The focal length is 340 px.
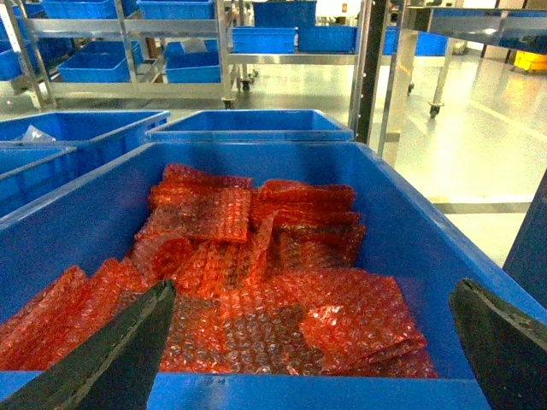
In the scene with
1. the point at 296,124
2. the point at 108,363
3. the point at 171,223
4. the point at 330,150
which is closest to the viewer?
the point at 108,363

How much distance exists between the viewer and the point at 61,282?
11.36 inches

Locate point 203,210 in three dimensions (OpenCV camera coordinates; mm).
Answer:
(-101, -2, 453)

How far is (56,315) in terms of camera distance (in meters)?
0.251

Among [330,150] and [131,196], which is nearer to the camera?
[131,196]

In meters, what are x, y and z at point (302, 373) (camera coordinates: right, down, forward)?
(0.014, 0.105, 0.221)

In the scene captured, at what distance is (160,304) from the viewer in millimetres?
88

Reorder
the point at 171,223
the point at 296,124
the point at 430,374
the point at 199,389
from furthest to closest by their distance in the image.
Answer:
1. the point at 296,124
2. the point at 171,223
3. the point at 430,374
4. the point at 199,389

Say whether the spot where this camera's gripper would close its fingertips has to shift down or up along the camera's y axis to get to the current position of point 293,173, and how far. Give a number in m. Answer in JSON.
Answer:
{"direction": "up", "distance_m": 0.086}

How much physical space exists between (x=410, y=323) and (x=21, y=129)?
98.8cm

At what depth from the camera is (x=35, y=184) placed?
439 mm

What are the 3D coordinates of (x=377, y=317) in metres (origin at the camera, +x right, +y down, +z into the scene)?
(0.071, 0.077, 0.251)

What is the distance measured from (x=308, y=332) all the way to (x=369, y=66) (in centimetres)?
68.1

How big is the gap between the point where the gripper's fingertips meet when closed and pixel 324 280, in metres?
0.199

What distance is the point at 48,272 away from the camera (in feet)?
0.962

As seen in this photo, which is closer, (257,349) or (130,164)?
(257,349)

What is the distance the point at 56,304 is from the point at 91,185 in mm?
144

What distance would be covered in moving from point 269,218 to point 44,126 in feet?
2.723

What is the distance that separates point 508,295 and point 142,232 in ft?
1.232

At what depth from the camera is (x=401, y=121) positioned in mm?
809

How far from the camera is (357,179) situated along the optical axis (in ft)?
1.673

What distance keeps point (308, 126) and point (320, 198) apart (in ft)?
1.859

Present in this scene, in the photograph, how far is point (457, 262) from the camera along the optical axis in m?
0.220

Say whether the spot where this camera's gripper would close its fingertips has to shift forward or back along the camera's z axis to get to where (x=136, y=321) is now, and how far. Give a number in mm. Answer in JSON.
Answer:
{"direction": "back", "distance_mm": 22}

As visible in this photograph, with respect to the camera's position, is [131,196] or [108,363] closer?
[108,363]

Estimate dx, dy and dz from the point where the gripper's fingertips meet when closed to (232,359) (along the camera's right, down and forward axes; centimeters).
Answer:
(-4.2, 7.9, 13.6)

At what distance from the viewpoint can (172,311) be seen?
99mm
